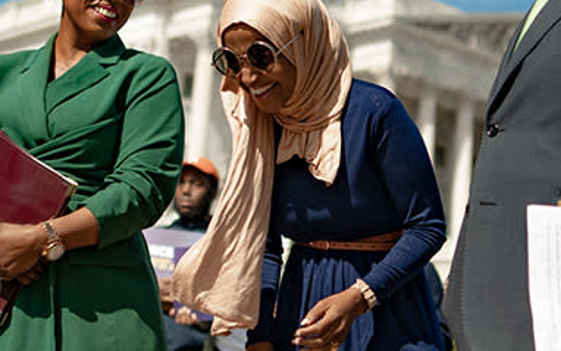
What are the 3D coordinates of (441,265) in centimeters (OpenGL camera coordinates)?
(544, -303, -3460)

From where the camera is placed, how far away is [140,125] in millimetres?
3488

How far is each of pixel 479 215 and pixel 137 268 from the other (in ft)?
4.69

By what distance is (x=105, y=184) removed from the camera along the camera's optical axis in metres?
3.47

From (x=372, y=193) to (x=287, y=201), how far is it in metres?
0.30

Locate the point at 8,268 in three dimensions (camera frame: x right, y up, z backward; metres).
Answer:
(-0.83, -0.28, -3.23)

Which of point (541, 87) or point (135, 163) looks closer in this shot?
point (541, 87)

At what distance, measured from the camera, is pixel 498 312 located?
233cm

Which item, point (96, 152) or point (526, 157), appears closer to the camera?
point (526, 157)

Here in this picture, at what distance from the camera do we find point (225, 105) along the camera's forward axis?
360 cm

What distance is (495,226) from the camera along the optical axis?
239 cm

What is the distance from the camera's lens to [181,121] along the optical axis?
11.7ft

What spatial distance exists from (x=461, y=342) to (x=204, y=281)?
1.15 m

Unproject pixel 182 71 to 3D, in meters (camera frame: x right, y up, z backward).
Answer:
(-4.15, 4.46, -44.22)

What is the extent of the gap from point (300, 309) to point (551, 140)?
1308mm

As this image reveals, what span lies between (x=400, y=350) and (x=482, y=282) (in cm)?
96

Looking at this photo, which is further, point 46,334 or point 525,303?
point 46,334

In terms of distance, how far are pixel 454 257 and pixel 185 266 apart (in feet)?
3.48

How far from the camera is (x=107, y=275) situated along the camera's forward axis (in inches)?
134

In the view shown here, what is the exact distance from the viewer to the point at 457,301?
2.54 metres

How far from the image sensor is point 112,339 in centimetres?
332
